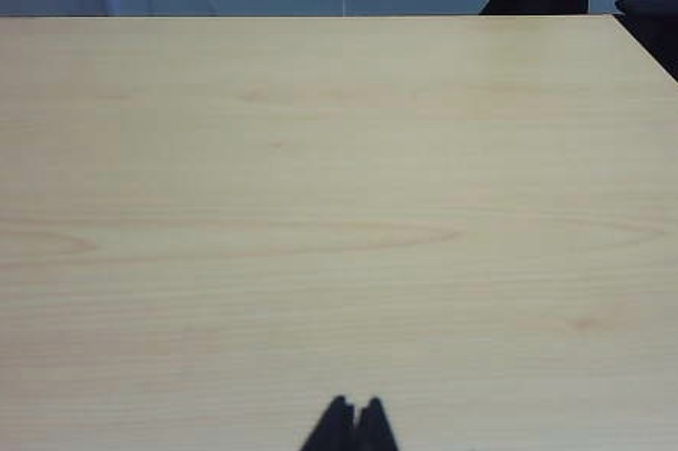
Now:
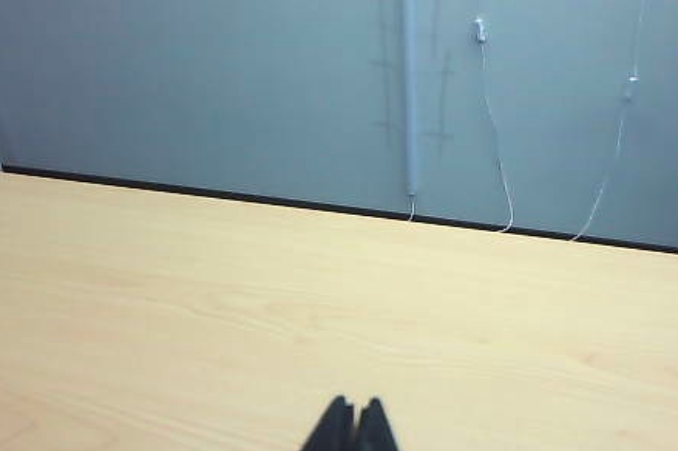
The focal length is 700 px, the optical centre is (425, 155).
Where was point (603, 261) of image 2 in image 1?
[277, 28]
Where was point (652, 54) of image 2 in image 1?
out of view
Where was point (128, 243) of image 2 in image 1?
out of view
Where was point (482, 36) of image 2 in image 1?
out of view
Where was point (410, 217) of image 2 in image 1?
hidden
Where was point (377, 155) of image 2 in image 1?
hidden
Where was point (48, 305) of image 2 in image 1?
out of view
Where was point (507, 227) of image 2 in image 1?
hidden
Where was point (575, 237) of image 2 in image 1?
hidden
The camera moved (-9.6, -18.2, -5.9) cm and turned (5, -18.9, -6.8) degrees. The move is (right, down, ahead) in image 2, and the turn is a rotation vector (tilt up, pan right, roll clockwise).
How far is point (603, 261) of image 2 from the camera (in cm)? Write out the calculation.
Same point in image 1: (277, 28)
Lens distortion: small
Without the rotation = (277, 28) rotated by (-5, 18.9, 6.8) degrees = (523, 89)
Parallax in y = 89 − 261 = -172 px
Pixels from centre = 89 − 155 = -66 px
Depth = (focal length × move down − pixels from centre × move ahead) / parallax = (700 × (-18.2) − (-66) × (-5.9)) / (-172) = (-12740 − 389.4) / (-172) = -13129.4 / (-172) = 76.3 cm
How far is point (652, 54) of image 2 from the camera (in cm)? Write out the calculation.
Same point in image 1: out of view, so can't triangulate
Estimated depth ≈ 193.7 cm
